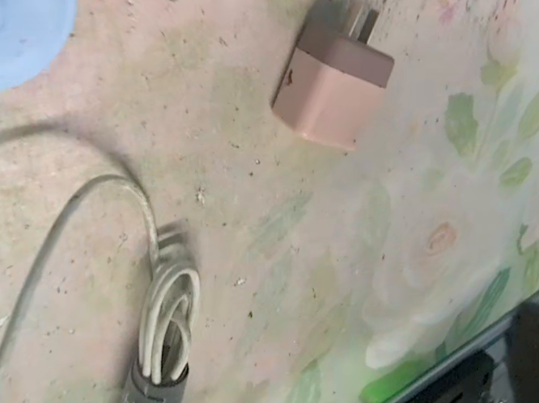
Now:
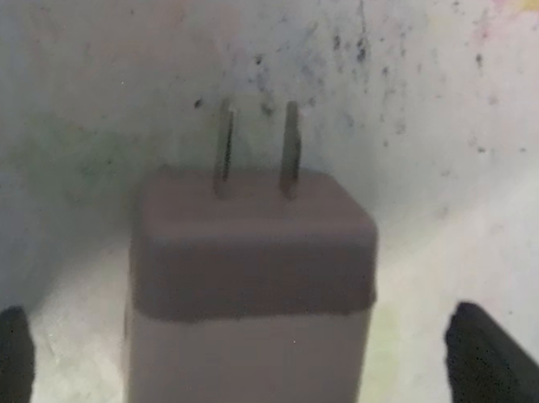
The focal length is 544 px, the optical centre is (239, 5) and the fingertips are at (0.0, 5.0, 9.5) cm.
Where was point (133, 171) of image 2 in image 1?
[302, 19]
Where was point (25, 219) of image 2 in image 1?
[263, 24]
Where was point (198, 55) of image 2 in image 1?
out of view
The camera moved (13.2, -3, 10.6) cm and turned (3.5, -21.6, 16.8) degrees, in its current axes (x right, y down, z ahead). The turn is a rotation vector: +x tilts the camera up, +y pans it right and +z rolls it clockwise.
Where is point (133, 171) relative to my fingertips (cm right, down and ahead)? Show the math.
Match in image 1: (302, 19)
Lens distortion: small
Corrected for the turn = (302, 19) rotated by (-3.5, 21.6, -16.8) degrees = (535, 2)
Parallax in x = 535 - 133 = 402 px
Pixels from centre = 535 - 239 = 296 px
Depth = (focal length * move right - pixels from centre * move ahead) / parallax = (544 * 13.2 - 296 * 10.6) / 402 = (7180.8 - 3137.6) / 402 = 4043.2 / 402 = 10.1 cm
Right of the camera ≈ -1.9 cm
Down from the camera ≈ 2.8 cm
Offset = (right, down, depth) - fingertips = (-1.9, 2.8, 10.1) - (0.0, 5.0, 9.5) = (-1.9, -2.2, 0.6) cm
Would the fingertips close on that exact spot? maybe
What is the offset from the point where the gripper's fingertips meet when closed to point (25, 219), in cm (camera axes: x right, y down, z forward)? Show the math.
Match in image 1: (263, 24)
Lens distortion: small
Corrected for the turn = (263, 24) rotated by (-3.5, 21.6, -16.8) degrees = (490, 20)
Parallax in x = 490 - 25 = 465 px
Pixels from centre = 490 - 239 = 251 px
Depth = (focal length * move right - pixels from centre * move ahead) / parallax = (544 * 13.2 - 251 * 10.6) / 465 = (7180.8 - 2660.6) / 465 = 4520.2 / 465 = 9.7 cm
Right of the camera ≈ -3.8 cm
Down from the camera ≈ 3.5 cm
Offset = (right, down, depth) - fingertips = (-3.8, 3.5, 9.7) - (0.0, 5.0, 9.5) = (-3.8, -1.5, 0.2) cm
Would the fingertips close on that exact spot? maybe
